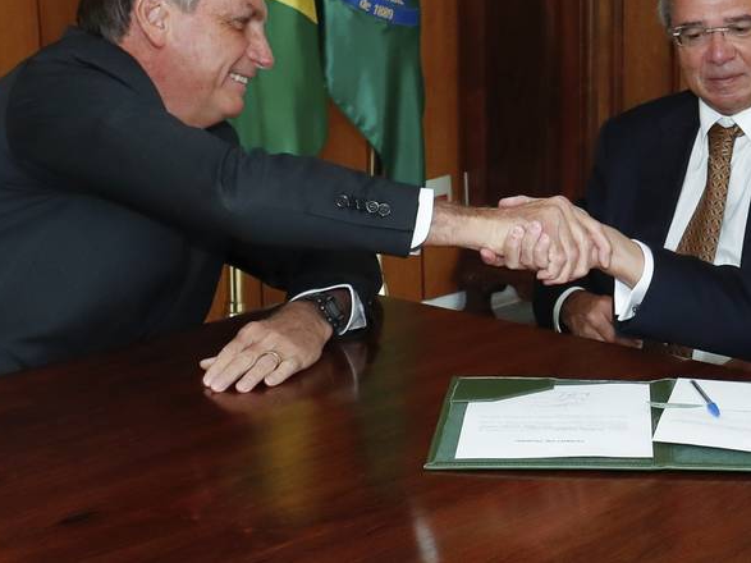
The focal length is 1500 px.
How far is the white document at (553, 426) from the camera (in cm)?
194.3
